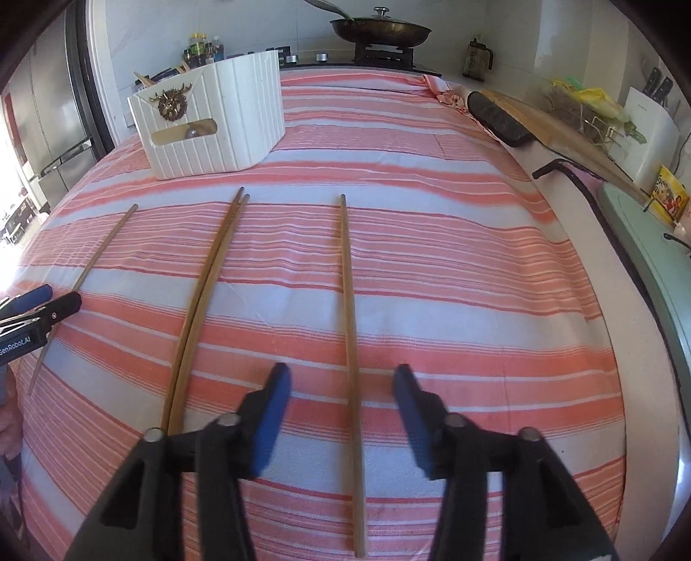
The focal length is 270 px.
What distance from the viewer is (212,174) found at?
240mm

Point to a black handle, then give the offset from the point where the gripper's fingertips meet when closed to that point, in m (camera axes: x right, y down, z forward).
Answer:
(496, 116), offset (0.235, -0.314, 0.151)

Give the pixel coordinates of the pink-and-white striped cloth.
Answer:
(454, 268)

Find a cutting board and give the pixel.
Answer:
(561, 133)

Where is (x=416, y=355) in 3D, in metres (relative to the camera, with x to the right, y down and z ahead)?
(0.038, 0.029, 0.130)

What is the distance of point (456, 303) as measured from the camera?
146 mm

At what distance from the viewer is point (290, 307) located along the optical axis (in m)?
0.147

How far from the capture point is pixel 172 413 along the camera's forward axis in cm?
10.8

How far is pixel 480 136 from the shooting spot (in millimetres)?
311

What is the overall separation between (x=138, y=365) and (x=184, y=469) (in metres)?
0.096

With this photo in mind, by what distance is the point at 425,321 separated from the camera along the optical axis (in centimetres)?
14.1

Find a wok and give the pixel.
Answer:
(380, 28)

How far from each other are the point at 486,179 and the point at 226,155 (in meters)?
0.264

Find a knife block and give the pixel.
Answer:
(648, 125)

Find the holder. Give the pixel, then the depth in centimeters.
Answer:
(212, 125), 19.4 centimeters

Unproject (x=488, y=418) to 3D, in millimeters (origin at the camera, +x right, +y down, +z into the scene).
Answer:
(73, 60, 107)

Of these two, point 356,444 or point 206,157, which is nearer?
point 356,444

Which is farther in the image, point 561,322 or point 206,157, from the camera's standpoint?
point 206,157

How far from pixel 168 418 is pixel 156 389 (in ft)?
0.064

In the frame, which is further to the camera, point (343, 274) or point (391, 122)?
point (391, 122)

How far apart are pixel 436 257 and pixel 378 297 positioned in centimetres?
5.2

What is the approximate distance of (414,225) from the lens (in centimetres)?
18.5

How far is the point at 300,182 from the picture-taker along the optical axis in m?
0.218
